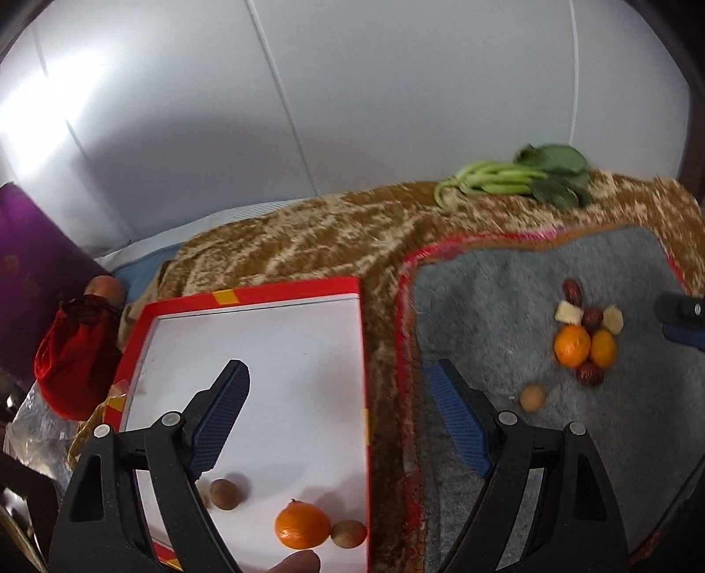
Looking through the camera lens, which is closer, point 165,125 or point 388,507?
point 388,507

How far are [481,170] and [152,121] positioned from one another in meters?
0.46

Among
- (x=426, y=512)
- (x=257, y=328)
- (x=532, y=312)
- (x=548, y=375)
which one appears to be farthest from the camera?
(x=257, y=328)

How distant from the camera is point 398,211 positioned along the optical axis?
302 mm

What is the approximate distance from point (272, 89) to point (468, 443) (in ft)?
1.16

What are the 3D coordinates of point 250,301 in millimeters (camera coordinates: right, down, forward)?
(-86, 13, 254)

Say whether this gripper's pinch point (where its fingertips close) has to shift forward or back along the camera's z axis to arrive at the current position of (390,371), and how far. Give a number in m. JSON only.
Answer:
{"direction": "forward", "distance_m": 0.062}

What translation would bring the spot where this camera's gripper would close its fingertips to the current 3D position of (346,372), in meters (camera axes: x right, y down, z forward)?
(0.006, 0.030, 0.072)

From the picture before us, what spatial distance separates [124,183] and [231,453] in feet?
1.51

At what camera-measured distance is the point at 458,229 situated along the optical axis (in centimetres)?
25.3

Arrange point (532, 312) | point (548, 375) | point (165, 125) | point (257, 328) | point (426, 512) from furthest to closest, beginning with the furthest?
1. point (165, 125)
2. point (257, 328)
3. point (532, 312)
4. point (548, 375)
5. point (426, 512)

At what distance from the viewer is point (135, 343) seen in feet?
0.79

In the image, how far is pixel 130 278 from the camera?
365 millimetres

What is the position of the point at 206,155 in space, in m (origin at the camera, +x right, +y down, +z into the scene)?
(-0.186, -0.186, 0.317)

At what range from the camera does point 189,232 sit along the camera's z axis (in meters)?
0.37

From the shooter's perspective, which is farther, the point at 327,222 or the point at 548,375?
the point at 327,222

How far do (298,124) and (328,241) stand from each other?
0.506 ft

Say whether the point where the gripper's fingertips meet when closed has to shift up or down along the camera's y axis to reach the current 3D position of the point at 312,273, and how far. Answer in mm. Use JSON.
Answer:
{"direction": "up", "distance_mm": 50}

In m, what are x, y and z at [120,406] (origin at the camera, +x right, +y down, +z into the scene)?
(-0.228, 0.123, 0.194)

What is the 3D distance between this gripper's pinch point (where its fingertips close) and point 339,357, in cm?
8.4

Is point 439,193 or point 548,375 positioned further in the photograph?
point 439,193

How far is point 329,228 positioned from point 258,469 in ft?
0.82

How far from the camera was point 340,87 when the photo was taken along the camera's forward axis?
0.25 meters

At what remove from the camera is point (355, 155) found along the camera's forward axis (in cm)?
31.7

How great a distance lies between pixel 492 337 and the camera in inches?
7.44

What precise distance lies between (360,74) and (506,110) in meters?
0.19

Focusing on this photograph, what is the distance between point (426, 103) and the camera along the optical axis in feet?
0.82
